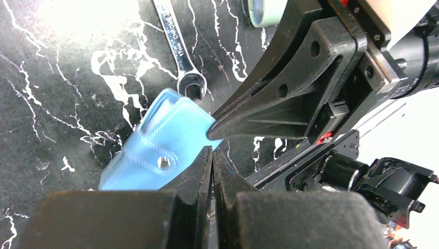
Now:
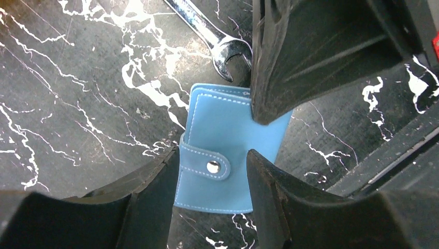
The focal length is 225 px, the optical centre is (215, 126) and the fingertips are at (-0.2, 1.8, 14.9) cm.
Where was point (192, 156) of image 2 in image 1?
[148, 150]
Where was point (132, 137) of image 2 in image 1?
[75, 119]
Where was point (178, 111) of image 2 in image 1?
[132, 110]
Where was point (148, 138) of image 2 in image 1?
[93, 125]
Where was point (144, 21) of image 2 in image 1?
[134, 23]
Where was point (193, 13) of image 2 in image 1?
[178, 40]
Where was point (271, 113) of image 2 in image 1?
[222, 134]
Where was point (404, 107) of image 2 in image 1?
[269, 153]
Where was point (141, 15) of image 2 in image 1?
[133, 17]
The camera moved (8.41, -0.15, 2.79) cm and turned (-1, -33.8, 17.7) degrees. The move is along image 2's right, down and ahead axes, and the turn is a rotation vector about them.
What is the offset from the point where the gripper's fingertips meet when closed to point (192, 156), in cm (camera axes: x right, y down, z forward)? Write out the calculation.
Same point in image 1: (148, 150)
Lens distortion: small
With the camera's turn undone = (148, 150) rotated by (1, 33.8, -17.7) degrees = (293, 145)
Parallax in x = 293 − 192 = 101 px
Pixels from centre = 293 − 215 = 78 px
Depth = (focal length × move right − pixels from centre × move ahead) / parallax = (225 × 8.41 − 78 × 2.79) / 101 = (1892.25 − 217.62) / 101 = 1674.63 / 101 = 16.6 cm
Right of the camera = (x − centre x) × depth / focal length = (192 − 215) × 16.6 / 225 = -1.7 cm
Down from the camera = (y − centre y) × depth / focal length = (156 − 126) × 16.6 / 225 = 2.2 cm
Offset = (right, down, depth) − fingertips = (-1.7, 2.2, 16.6) − (-0.2, 1.8, 14.9) = (-1.5, 0.4, 1.7) cm
If I closed now, would that point be between the fingertips? maybe
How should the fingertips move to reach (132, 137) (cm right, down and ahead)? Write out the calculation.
Same point in image 1: (75, 119)
Lens distortion: small
With the camera's turn undone = (75, 119) rotated by (1, 33.8, -17.7) degrees = (224, 134)
Parallax in x = 224 − 132 = 92 px
Pixels from centre = 224 − 215 = 9 px
Depth = (focal length × move right − pixels from centre × move ahead) / parallax = (225 × 8.41 − 9 × 2.79) / 92 = (1892.25 − 25.11) / 92 = 1867.14 / 92 = 20.3 cm
Right of the camera = (x − centre x) × depth / focal length = (132 − 215) × 20.3 / 225 = -7.5 cm
Down from the camera = (y − centre y) × depth / focal length = (137 − 126) × 20.3 / 225 = 1.0 cm
Offset = (right, down, depth) − fingertips = (-7.5, 1.0, 20.3) − (-0.2, 1.8, 14.9) = (-7.3, -0.8, 5.4) cm
If I closed now, would that point be between the fingertips? no
